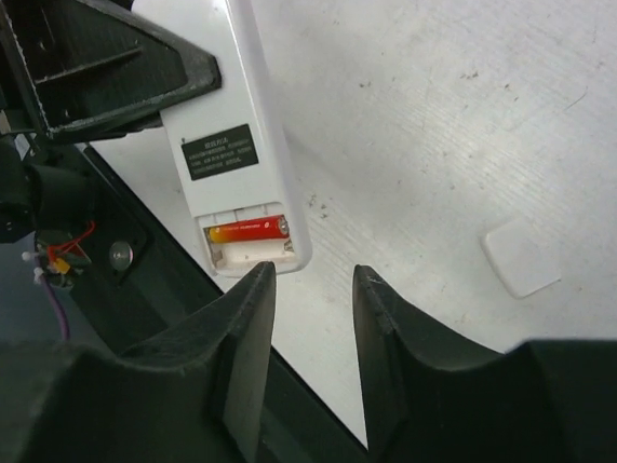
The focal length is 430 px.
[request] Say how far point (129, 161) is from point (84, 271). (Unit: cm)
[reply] 12.7
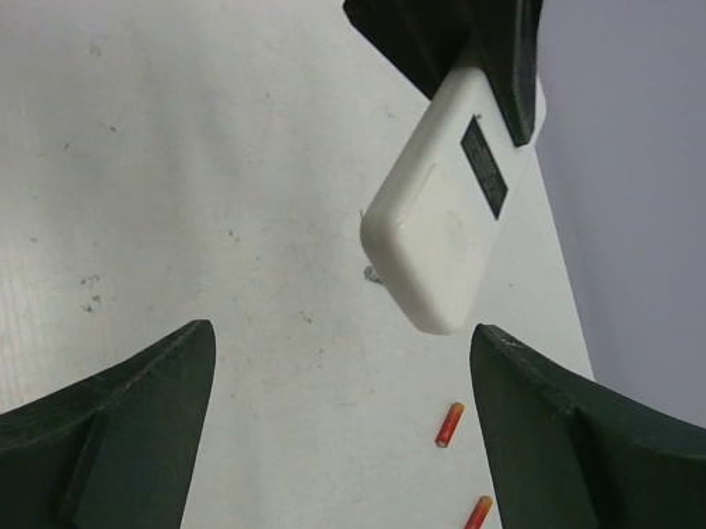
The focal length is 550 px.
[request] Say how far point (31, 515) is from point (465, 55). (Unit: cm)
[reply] 19.4
